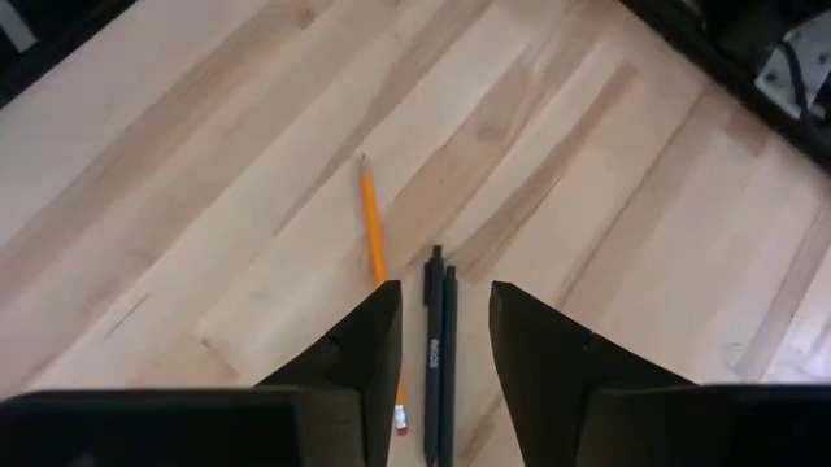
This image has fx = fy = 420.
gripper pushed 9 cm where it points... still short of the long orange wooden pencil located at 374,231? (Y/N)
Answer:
Y.
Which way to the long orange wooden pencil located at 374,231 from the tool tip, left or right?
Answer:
Left.
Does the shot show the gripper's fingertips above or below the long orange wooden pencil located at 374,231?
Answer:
Below.
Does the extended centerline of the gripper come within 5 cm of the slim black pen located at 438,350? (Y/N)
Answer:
N.
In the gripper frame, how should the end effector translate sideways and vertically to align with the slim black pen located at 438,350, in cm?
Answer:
Right 0.6 cm / down 11.7 cm.
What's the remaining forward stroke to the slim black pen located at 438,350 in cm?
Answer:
13.9 cm.
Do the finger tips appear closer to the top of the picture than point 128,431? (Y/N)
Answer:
Y.
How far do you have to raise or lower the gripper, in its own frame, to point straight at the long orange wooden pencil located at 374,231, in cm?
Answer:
Down 4.7 cm.
